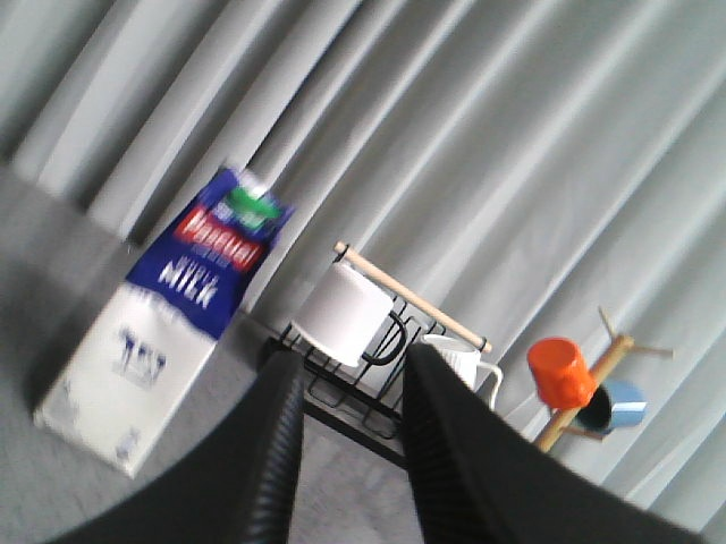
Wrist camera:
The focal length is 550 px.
Prompt: What's the z-distance of the point at 98,370 from the camera?
Response: About 36.3 centimetres.

Prompt: How far back from the lens is the point at 220,279?
Response: About 37.0 centimetres.

Prompt: Which one's further back, the point at 542,326 or the point at 471,438?
Response: The point at 542,326.

Prompt: Distance of the point at 625,433 from the lens?
Response: About 98.2 centimetres.

Prompt: What's the range from the camera to the point at 277,321?
Response: About 84.3 centimetres.

